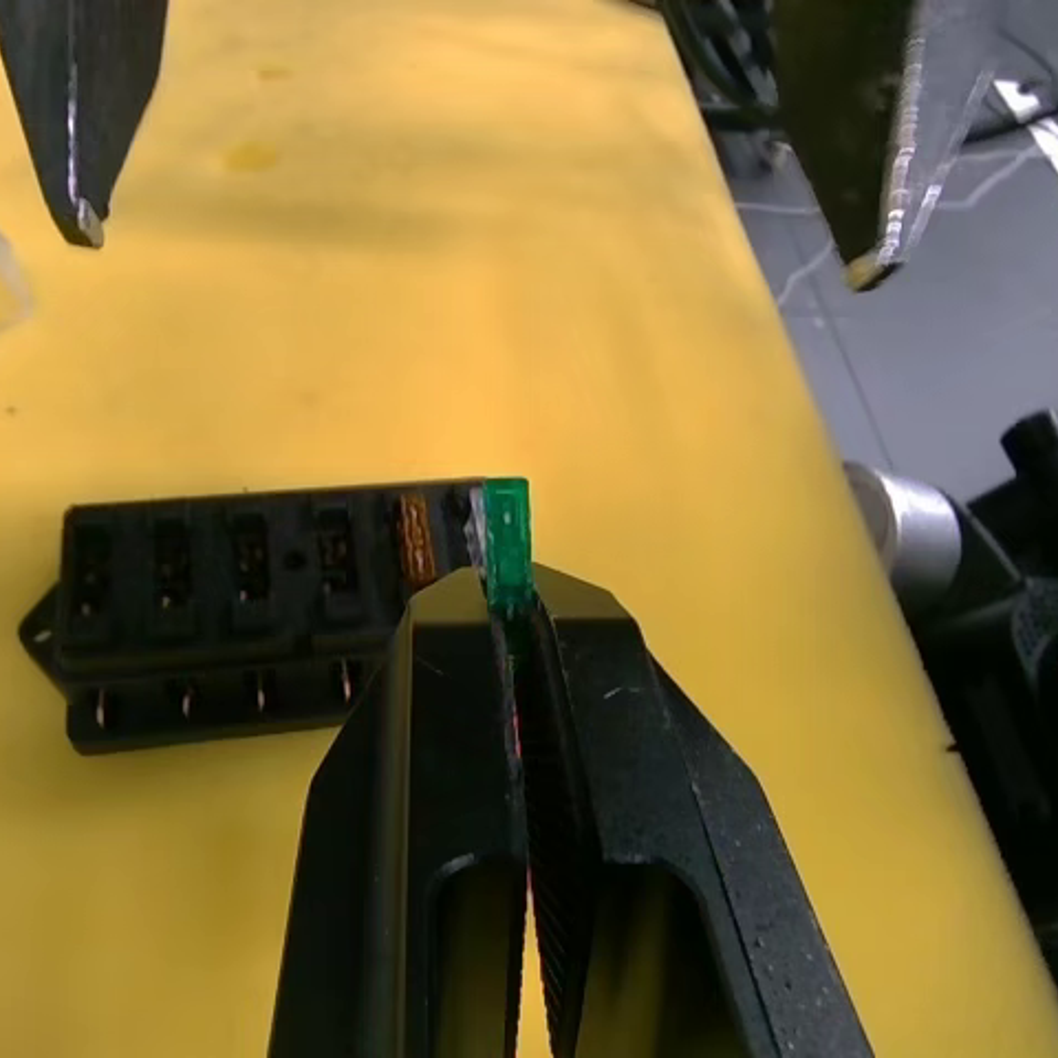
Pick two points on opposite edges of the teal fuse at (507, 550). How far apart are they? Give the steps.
Physical size ≈ 1.3 cm
Endpoints: (505, 478), (510, 613)
Apparent size = √((510 - 505)² + (613 - 478)²) = 135 px
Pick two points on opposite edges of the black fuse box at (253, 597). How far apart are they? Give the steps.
Physical size ≈ 4.6 cm
Endpoints: (246, 494), (263, 731)
Apparent size = √((263 - 246)² + (731 - 494)²) = 238 px
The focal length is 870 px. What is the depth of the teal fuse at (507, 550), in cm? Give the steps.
Depth = focal length × physical size / apparent size = 870 × 1.3 / 135 = 8.4 cm
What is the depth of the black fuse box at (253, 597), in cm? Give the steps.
Depth = focal length × physical size / apparent size = 870 × 4.6 / 238 = 16.8 cm
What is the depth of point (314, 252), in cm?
25.9
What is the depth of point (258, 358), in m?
0.23
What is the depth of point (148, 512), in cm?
16.6
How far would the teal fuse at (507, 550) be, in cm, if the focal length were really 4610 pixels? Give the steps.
Depth = focal length × physical size / apparent size = 4610 × 1.3 / 135 = 44.4 cm
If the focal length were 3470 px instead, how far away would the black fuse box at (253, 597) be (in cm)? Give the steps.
Depth = focal length × physical size / apparent size = 3470 × 4.6 / 238 = 67.1 cm
